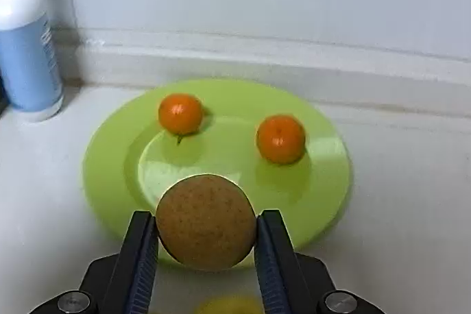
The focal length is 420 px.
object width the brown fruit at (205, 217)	27 mm
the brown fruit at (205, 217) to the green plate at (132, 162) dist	260 mm
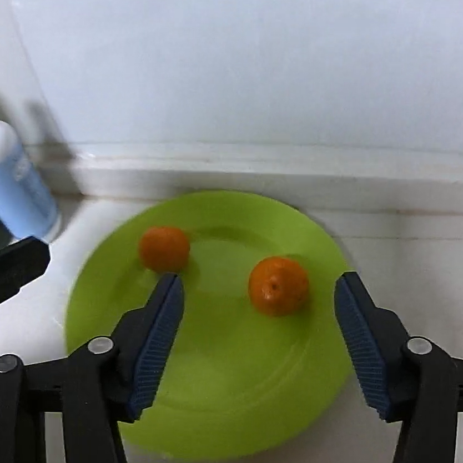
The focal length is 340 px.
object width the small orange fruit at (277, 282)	41 mm
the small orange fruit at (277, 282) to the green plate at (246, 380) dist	71 mm
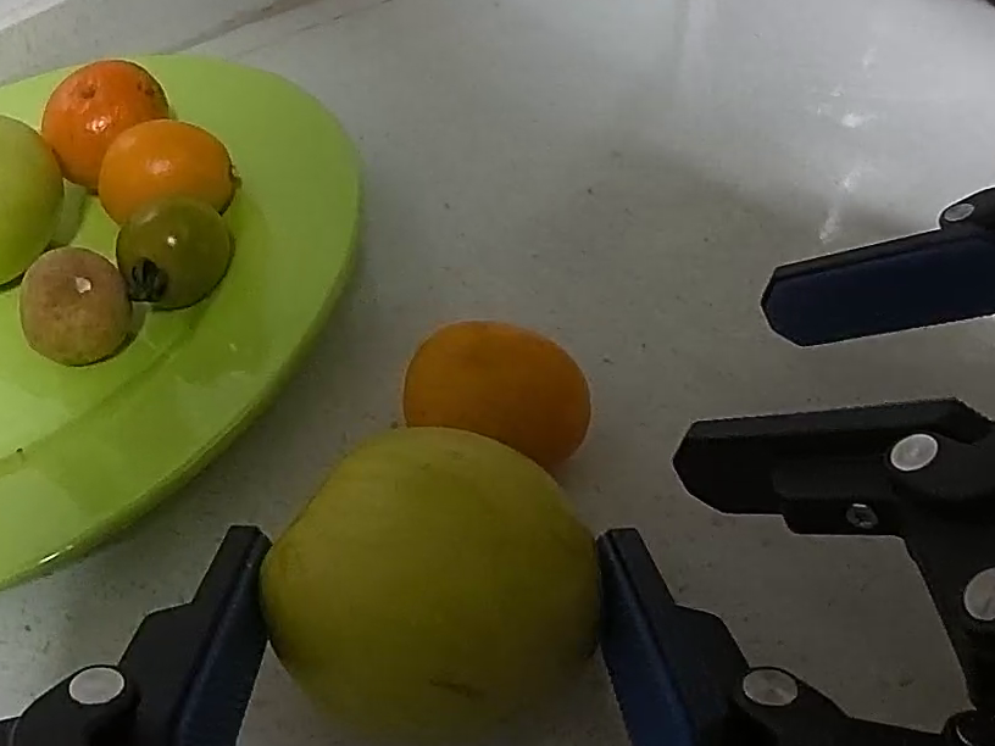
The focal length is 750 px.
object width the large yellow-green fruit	46 mm
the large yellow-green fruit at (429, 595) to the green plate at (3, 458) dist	117 mm
